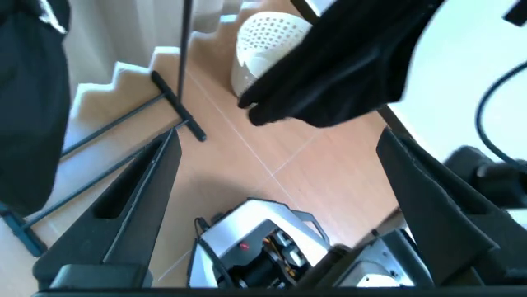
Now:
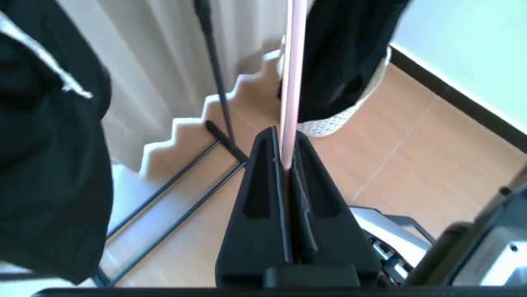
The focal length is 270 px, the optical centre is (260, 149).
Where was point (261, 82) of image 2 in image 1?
[213, 44]
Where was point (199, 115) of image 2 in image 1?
[147, 65]
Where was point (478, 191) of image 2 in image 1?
[373, 175]
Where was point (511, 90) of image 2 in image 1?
[412, 100]
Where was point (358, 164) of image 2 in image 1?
[289, 139]
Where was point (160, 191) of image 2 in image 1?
[92, 136]
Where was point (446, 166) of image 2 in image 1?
[356, 151]
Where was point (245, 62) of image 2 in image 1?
[202, 20]
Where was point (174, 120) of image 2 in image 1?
[117, 63]
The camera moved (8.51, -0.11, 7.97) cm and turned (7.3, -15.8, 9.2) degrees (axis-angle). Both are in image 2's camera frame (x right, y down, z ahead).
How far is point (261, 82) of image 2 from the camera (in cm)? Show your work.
Same point in image 1: (213, 44)
Lens distortion: small
Corrected for the turn = (213, 44) rotated by (-7.3, 15.8, -9.2) degrees = (276, 86)
Parallax in x = 276 - 261 = 15 px
Pixels from centre = 276 - 260 = 16 px
Depth = (focal length * move right - pixels from centre * move ahead) / parallax = (270 * 8.51 - 16 * 7.97) / 15 = (2297.7 - 127.52) / 15 = 2170.18 / 15 = 144.7 cm
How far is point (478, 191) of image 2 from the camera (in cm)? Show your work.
Same point in image 1: (373, 175)
Lens distortion: small
Corrected for the turn = (373, 175) rotated by (-7.3, 15.8, -9.2) degrees = (485, 189)
Parallax in x = 485 - 478 = 7 px, too small to triangulate
Depth ≈ 123.1 cm
